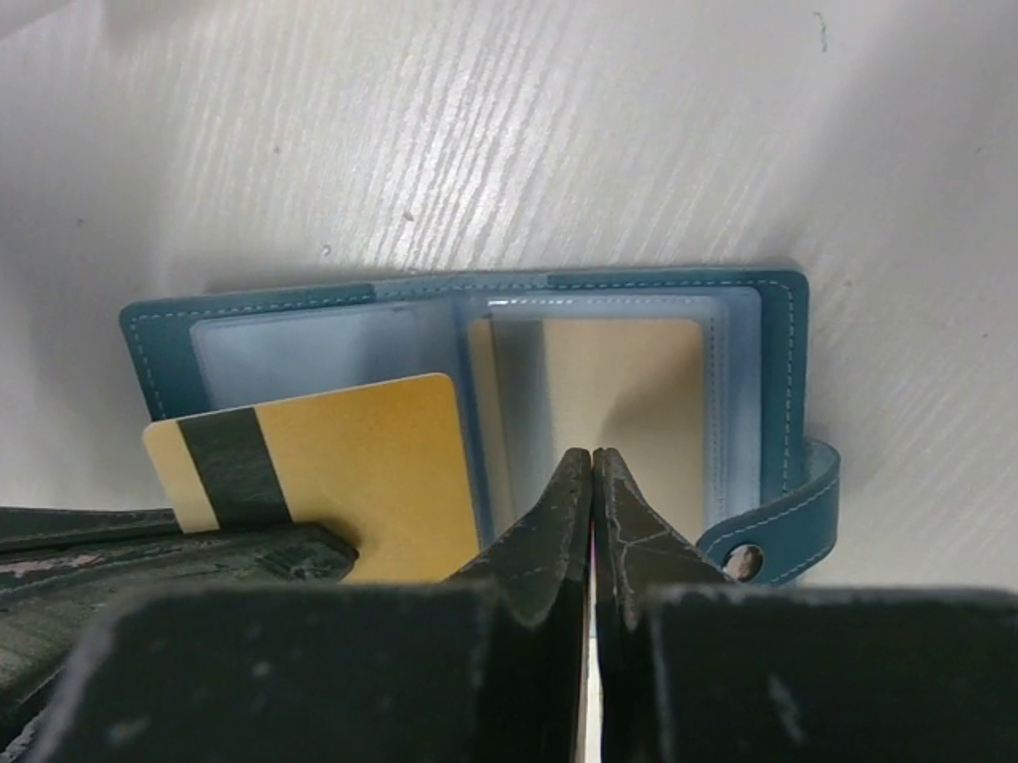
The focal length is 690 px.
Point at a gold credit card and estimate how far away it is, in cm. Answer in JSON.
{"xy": [341, 459], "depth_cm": 13.2}
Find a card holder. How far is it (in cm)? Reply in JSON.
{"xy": [642, 360], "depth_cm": 15.6}
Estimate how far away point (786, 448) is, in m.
0.158
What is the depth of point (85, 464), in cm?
20.2
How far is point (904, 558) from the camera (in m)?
0.175
